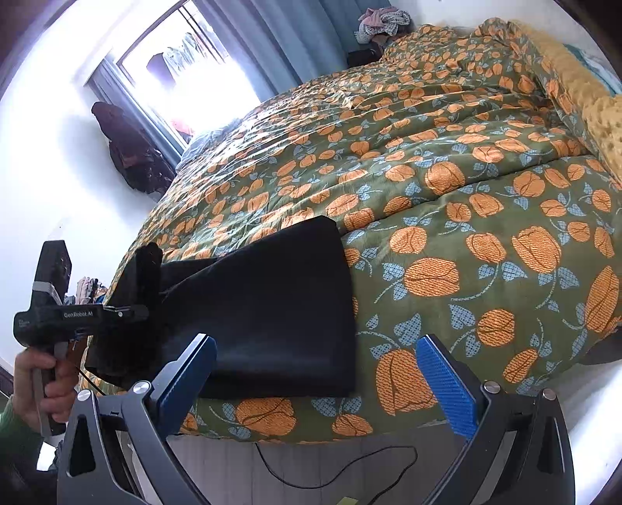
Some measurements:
Operator: camera to the point at (x=236, y=426) distance pls
No need to be exact.
Robot: ~173 mm
Operator: The point at (x=328, y=79) is how far from the point at (x=371, y=215)? No need to be exact.
Robot: ~1403 mm
Operator: Please compute the straight-line distance between the point at (x=437, y=317) and the point at (x=426, y=255). No need to be exact.
Robot: ~57 mm
Operator: Estimate the true distance between the point at (x=288, y=188) and the point at (x=310, y=193). No need to be exact.
Robot: ~64 mm
